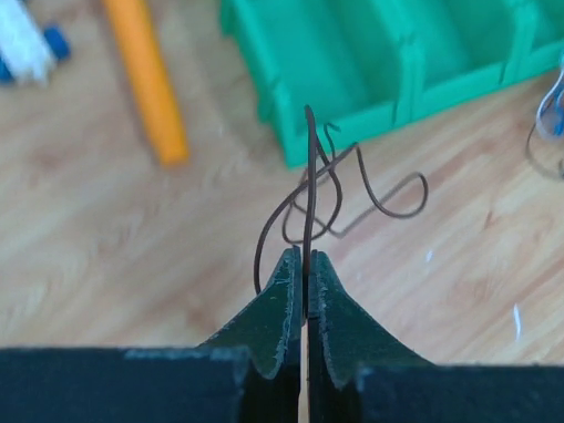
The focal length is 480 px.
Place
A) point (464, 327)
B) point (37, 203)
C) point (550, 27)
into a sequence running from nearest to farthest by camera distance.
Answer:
point (37, 203)
point (464, 327)
point (550, 27)

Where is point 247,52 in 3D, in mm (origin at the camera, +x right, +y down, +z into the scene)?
(-28, -132, 397)

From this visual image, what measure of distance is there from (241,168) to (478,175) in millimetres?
232

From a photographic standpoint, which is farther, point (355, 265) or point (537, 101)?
point (537, 101)

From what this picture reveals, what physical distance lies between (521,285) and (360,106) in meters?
0.230

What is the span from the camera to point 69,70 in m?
0.414

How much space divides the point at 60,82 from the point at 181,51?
0.105 m

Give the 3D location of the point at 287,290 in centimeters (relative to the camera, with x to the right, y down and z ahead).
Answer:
(0.1, 1.8, 10.7)

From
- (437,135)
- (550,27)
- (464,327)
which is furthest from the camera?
(550,27)

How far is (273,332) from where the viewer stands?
0.279 feet

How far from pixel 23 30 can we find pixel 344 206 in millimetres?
297

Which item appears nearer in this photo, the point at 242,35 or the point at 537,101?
the point at 242,35

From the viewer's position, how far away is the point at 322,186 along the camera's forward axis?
1.418ft

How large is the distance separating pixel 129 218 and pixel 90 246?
0.037 metres

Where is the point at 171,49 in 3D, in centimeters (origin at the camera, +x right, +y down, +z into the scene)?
(-9.9, -14.5, 43.2)

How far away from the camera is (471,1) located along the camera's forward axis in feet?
1.459

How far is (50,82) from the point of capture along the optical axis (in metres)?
0.410

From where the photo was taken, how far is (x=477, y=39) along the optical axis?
45.4 cm

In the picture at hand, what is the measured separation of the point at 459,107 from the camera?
47.0cm

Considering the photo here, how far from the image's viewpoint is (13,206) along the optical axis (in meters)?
0.389

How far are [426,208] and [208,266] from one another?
206mm

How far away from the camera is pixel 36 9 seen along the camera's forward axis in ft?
1.372

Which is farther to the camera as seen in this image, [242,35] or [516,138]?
[516,138]
